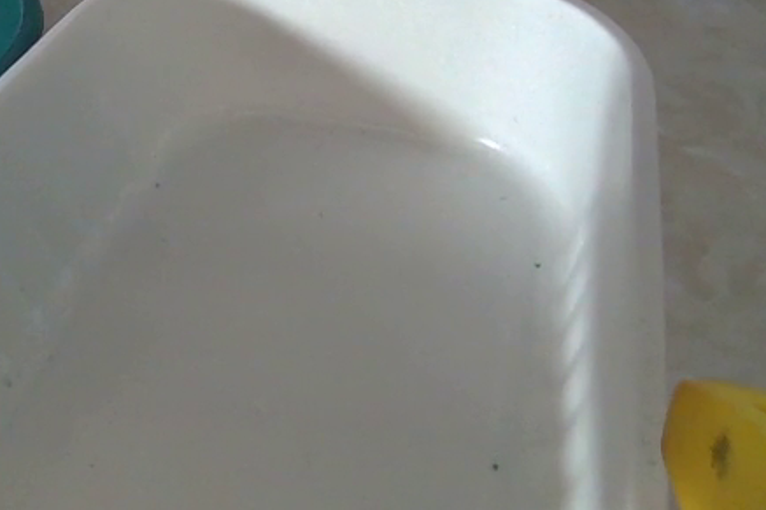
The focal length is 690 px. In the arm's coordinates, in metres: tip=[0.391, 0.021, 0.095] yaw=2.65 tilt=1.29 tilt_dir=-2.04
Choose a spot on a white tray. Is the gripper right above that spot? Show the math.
White tray: at (283, 255)
Spot straight below the gripper: below the image
Error right in the image ≈ -0.019 m
Error up in the image ≈ 0.093 m
Image right, in the arm's axes = (cos(yaw), sin(yaw)) = (cos(2.65), sin(2.65)) = (-0.882, 0.472)
Image up, in the arm's axes = (-sin(yaw), cos(yaw)) = (-0.472, -0.882)
Move = error right * image right + error up * image up = -0.019 * (-0.882, 0.472) + 0.093 * (-0.472, -0.882) = (-0.027, -0.091) m
Goal = tip + move = (0.391, 0.021) + (-0.027, -0.091) = (0.364, -0.070) m
Distance to move = sqrt((-0.027)^2 + (-0.091)^2) = 0.095 m
Lined up (within 0.02 m)? 0.095 >= 0.02, so no
